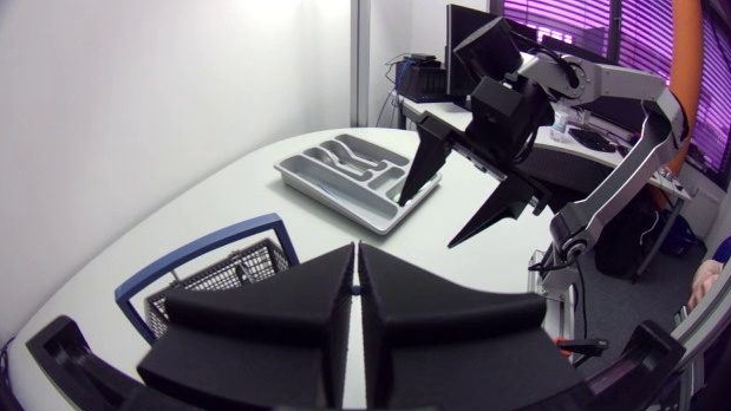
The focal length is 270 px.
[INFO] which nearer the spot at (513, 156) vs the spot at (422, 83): the spot at (513, 156)
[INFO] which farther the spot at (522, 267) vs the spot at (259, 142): the spot at (259, 142)
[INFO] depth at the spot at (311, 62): 0.988 m
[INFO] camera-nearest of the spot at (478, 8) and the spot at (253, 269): the spot at (253, 269)
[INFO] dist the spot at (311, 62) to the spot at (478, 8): 1.576 m
